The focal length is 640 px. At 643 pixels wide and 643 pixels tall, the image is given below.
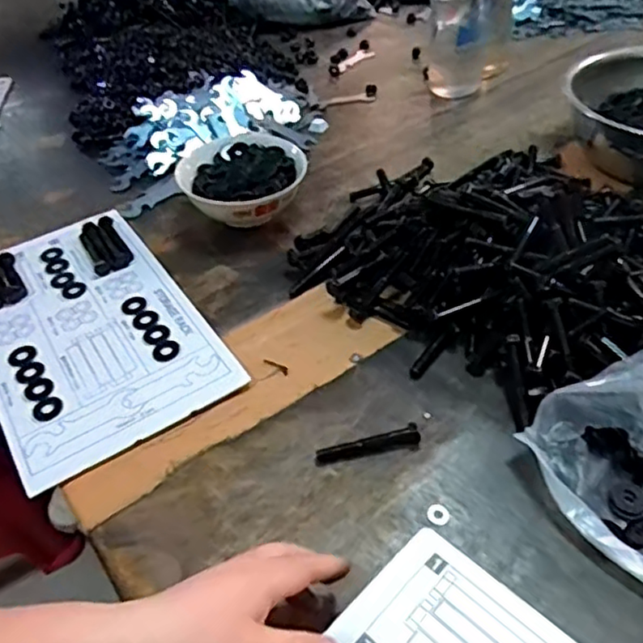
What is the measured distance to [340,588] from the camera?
419 mm

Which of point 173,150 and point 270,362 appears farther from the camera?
point 173,150

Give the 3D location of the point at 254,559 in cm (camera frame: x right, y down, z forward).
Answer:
(-3.7, 13.3, 35.7)

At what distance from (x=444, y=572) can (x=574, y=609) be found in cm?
10.0

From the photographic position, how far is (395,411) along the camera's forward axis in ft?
1.696

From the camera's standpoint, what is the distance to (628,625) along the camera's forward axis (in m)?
0.401

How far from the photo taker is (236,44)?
1059 millimetres

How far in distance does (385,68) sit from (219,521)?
31.71 inches

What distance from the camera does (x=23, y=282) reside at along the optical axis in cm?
65.3

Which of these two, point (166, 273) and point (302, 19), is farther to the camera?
point (302, 19)

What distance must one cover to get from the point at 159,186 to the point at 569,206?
486 millimetres

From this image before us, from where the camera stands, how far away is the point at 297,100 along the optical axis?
0.918 m

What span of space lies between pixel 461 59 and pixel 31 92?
0.697m

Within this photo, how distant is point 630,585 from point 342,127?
0.665 meters

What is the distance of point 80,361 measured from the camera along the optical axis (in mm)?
583

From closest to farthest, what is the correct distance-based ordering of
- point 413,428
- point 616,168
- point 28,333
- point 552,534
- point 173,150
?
1. point 552,534
2. point 413,428
3. point 28,333
4. point 616,168
5. point 173,150

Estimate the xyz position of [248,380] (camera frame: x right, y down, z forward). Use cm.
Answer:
(-6.3, 5.1, 55.2)

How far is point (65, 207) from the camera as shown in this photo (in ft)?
2.584

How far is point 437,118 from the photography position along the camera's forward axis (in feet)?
2.891

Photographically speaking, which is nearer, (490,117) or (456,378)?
(456,378)

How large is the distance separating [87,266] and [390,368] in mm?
346

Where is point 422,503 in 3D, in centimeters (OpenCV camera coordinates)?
(7.2, 13.0, 45.8)

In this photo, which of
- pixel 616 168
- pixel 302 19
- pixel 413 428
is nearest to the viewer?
pixel 413 428
